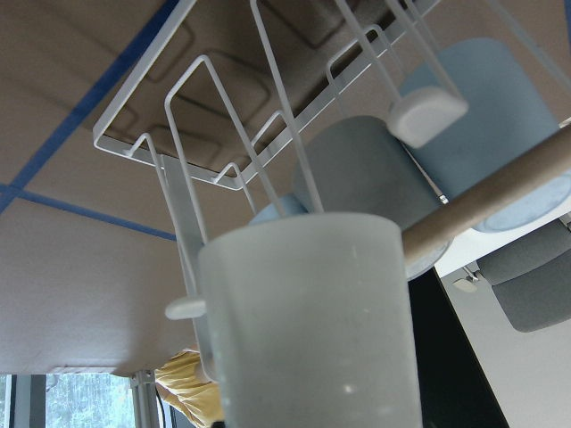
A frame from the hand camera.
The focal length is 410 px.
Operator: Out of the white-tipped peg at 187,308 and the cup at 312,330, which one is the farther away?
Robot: The white-tipped peg is farther.
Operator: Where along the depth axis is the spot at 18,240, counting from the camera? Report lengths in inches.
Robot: Approximately 14.3 in.
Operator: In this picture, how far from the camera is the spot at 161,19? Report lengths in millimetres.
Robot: Roughly 239 mm from the viewpoint.
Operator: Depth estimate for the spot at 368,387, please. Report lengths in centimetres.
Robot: About 11.0 cm from the camera.
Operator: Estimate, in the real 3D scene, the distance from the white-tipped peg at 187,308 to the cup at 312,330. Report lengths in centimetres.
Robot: Estimated: 9.7 cm.
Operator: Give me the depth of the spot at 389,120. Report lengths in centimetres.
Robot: Approximately 12.3 cm.
